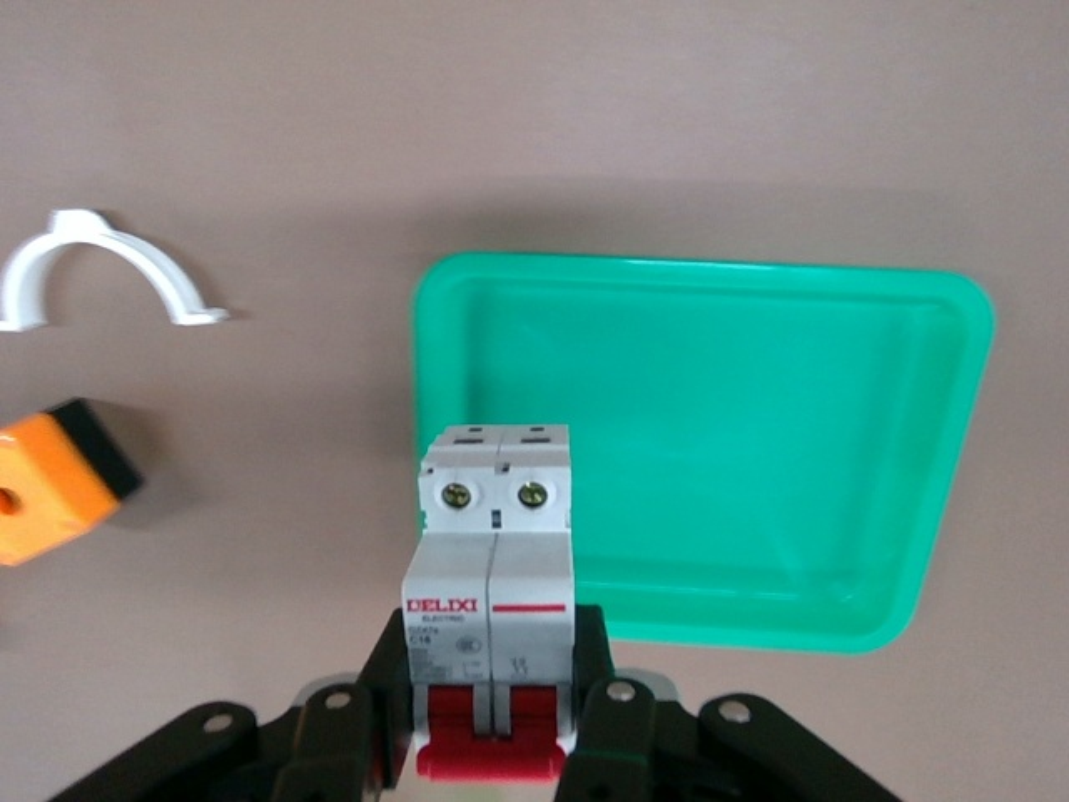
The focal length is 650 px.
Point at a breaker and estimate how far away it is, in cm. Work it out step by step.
Location: (488, 592)
Opposite edges: (403, 602), (573, 602)
Size in the image = 573 - 403 = 170 px
Actual size: about 3.5 cm
Depth = focal length * actual size / size in the image = 650 * 3.5 / 170 = 13.4 cm
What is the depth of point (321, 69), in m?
0.363
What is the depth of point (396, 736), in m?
0.127
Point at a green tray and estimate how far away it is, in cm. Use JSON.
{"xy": [765, 416], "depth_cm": 41.6}
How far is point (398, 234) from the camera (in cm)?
39.4
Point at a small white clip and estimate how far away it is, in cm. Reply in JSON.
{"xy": [72, 226], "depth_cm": 39.2}
